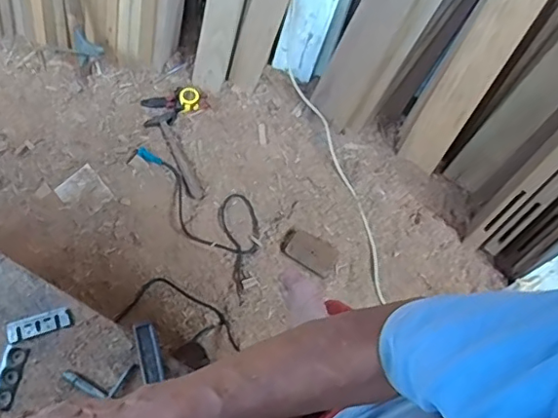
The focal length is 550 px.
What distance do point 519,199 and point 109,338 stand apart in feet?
3.41

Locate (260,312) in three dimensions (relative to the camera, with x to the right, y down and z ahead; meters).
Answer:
(-0.051, 0.258, 1.357)

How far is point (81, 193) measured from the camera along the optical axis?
4.747 feet

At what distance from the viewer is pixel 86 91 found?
1563 mm

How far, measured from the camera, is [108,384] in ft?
2.16

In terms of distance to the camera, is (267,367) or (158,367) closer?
(267,367)

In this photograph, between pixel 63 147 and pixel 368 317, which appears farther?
pixel 63 147

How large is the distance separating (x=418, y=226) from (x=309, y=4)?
660 millimetres

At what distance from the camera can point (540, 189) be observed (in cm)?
133.1

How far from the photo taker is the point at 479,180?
1557 mm

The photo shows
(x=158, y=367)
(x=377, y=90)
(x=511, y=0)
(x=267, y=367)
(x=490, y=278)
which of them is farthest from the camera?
(x=377, y=90)

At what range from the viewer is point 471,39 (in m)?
1.29

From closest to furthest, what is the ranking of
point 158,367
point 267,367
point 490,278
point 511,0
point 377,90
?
point 267,367, point 158,367, point 511,0, point 490,278, point 377,90

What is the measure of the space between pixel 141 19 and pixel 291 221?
27.91 inches

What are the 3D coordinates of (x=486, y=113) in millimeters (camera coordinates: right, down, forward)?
(503, -236, 1449)

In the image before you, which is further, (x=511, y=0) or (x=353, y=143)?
(x=353, y=143)

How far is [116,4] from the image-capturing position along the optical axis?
4.913ft

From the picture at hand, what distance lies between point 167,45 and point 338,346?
4.402ft

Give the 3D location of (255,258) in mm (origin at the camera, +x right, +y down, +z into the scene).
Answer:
(-68, 129, 1406)

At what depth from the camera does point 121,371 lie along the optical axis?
0.67 metres

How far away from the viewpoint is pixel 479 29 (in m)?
1.27

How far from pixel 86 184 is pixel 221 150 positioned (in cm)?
38.6

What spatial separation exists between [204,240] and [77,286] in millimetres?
347
